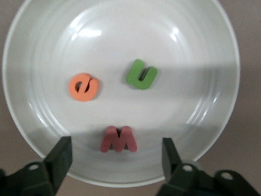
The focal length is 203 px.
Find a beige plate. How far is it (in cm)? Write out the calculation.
Pixel: (120, 14)
Endpoints: (18, 129), (222, 9)
Apparent size = sqrt((222 - 18)^2 + (129 - 9)^2) = 237 px
Physical size ≈ 19.7 cm
Depth = focal length * physical size / apparent size = 203 * 19.7 / 237 = 16.9 cm
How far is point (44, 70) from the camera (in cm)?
18.2
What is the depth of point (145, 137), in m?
0.199
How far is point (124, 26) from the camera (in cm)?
18.3
